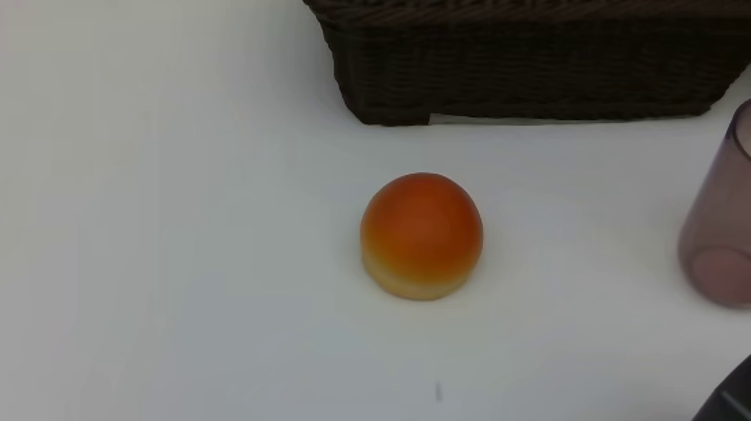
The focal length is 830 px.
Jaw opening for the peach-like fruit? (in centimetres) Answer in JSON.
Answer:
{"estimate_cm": 6.4}
